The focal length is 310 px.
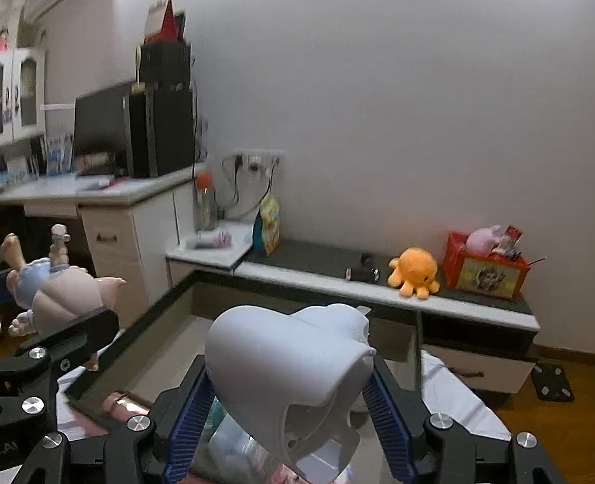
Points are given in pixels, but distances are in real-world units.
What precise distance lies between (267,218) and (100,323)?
1.126m

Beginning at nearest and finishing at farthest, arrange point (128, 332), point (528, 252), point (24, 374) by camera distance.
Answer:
point (24, 374)
point (128, 332)
point (528, 252)

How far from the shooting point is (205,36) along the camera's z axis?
1156 millimetres

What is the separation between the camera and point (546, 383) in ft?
3.378

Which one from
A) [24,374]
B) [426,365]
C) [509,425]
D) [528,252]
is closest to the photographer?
[24,374]

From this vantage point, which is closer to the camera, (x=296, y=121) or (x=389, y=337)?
(x=389, y=337)

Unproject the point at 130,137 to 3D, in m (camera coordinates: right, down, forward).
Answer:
(-0.640, -0.428, 1.056)

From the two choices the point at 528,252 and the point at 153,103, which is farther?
the point at 528,252

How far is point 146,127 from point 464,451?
49.26 inches

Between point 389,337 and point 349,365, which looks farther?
point 389,337

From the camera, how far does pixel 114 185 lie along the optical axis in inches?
41.57

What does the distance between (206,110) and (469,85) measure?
3.633ft

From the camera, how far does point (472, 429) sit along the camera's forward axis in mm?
222

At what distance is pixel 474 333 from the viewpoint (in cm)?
93.2

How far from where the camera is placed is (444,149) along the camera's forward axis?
3.595ft

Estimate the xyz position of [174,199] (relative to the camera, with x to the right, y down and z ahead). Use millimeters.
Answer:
(-485, -180, 1180)

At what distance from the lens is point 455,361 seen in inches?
37.78

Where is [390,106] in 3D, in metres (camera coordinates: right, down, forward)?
(0.355, -0.529, 1.097)

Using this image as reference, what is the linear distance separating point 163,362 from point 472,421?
0.326m

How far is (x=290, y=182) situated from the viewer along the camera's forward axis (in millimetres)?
1321

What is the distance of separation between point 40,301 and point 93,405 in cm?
16.3

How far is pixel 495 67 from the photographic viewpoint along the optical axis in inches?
35.60

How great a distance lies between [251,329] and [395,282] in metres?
1.023
